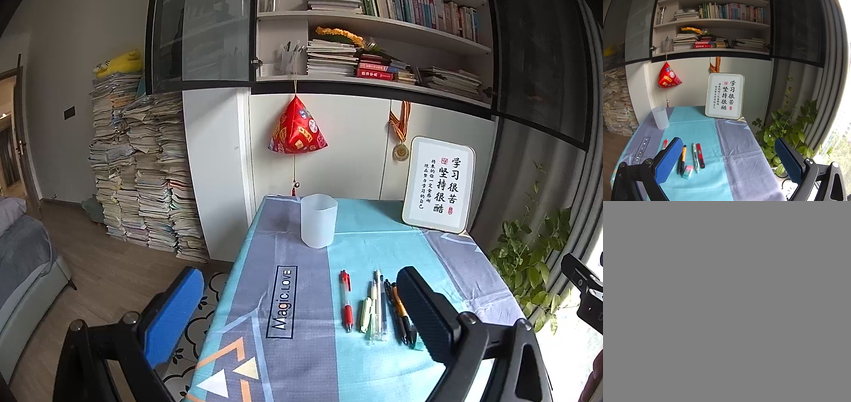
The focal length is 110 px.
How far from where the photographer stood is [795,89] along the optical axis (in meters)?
0.682

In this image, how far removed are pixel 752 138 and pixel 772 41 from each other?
80.6 centimetres

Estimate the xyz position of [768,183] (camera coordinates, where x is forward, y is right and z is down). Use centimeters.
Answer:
(23.2, 12.1, 24.1)

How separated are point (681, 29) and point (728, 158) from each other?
1.009 m

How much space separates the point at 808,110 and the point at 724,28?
104.4 cm

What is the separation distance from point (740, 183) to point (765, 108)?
0.879 m

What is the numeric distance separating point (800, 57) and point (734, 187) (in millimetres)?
743

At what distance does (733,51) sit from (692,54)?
0.322 m

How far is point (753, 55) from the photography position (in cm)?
83.3

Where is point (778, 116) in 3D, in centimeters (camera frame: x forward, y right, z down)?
(60.3, 30.9, 9.4)

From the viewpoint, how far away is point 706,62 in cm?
78.6

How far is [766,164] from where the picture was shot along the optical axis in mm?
301

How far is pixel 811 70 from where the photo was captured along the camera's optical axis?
20.72 inches

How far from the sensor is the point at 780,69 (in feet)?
2.813

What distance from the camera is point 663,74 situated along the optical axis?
653 mm

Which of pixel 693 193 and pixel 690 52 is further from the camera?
pixel 690 52

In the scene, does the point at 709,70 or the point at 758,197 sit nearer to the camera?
the point at 758,197

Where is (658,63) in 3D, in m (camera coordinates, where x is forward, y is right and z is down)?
(0.717, -0.543, -0.306)

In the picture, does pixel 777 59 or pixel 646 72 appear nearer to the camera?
pixel 646 72

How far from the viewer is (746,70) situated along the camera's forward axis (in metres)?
0.853

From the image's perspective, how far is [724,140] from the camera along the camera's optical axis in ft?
1.375

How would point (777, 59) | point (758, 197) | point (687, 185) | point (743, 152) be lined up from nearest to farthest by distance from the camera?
point (758, 197) < point (687, 185) < point (743, 152) < point (777, 59)

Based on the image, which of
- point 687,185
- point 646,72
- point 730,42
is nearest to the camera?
point 687,185
